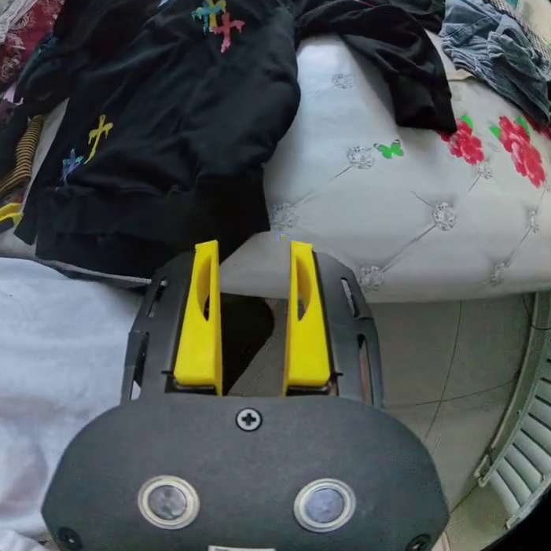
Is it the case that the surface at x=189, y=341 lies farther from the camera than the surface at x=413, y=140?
no
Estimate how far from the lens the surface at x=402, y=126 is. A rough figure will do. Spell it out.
two hundred twenty-seven millimetres
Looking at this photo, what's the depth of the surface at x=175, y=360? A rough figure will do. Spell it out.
sixty-five millimetres
